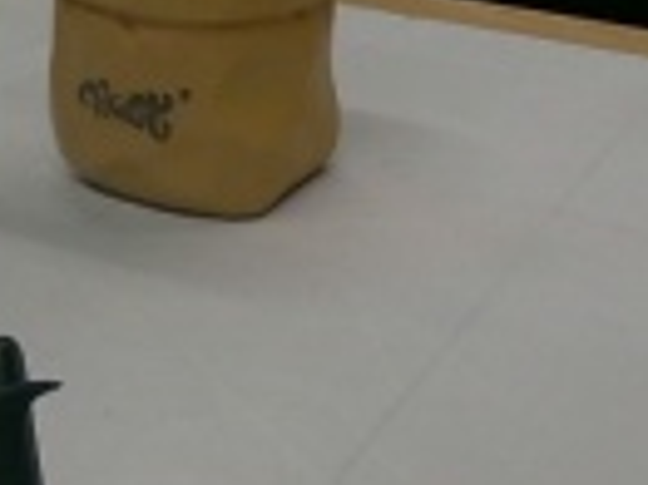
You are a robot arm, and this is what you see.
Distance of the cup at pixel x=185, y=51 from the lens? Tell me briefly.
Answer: Seen from the camera, the cup at pixel x=185, y=51 lies at a depth of 11.7 inches.
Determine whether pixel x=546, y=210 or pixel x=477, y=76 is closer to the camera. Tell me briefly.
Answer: The nearer to the camera, of pixel x=546, y=210 and pixel x=477, y=76, is pixel x=546, y=210.
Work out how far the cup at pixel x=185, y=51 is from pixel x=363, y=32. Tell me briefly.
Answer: Measured in 3D, the distance from the cup at pixel x=185, y=51 to pixel x=363, y=32 is 7.3 inches.
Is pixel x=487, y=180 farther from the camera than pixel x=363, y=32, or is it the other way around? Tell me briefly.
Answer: Of pixel x=487, y=180 and pixel x=363, y=32, the camera is farther from pixel x=363, y=32.
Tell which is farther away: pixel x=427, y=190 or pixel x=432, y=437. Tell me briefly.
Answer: Looking at pixel x=427, y=190 and pixel x=432, y=437, the one further back is pixel x=427, y=190.
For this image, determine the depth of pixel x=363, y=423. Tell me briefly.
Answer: The depth of pixel x=363, y=423 is 9.3 inches.
